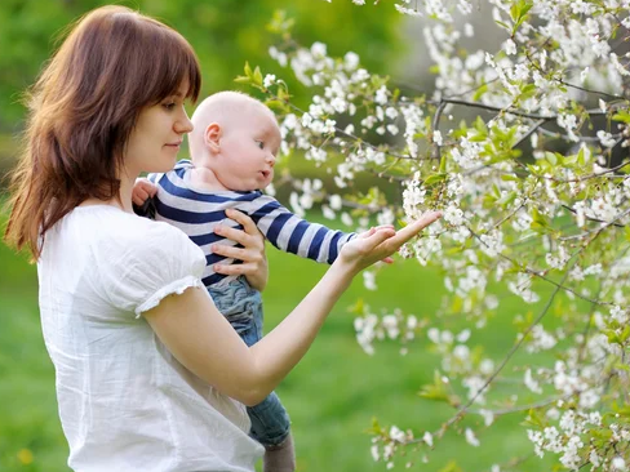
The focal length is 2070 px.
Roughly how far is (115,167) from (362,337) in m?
4.37

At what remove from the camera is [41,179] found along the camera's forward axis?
4340mm

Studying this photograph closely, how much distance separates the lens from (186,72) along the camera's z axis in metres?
4.39

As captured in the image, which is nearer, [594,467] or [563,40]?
[594,467]

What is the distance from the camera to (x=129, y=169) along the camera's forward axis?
440 centimetres

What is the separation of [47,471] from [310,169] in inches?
1043

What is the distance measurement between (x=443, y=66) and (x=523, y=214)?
3.27m

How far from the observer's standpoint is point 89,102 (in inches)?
167

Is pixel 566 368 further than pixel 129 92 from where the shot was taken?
Yes

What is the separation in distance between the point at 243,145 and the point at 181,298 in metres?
0.93

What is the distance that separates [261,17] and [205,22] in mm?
1131

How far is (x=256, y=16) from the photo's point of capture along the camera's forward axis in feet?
83.9

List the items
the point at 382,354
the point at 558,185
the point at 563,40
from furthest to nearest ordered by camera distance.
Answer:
the point at 382,354, the point at 563,40, the point at 558,185

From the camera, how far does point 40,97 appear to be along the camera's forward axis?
4626 millimetres

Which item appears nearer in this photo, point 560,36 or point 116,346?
point 116,346

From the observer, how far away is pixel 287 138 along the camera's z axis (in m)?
8.02

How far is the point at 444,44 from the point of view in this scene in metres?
8.98

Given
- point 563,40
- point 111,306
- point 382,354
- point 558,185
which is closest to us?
point 111,306

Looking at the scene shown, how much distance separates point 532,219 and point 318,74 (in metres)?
2.86

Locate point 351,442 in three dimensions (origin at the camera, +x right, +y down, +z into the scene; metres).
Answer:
(0.24, 1.32, 13.25)

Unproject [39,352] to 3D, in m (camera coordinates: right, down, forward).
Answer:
(-2.44, 1.03, 18.34)

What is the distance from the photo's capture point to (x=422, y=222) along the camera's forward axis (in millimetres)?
4316

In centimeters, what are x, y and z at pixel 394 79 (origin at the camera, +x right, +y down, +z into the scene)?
(31, -61, 811)
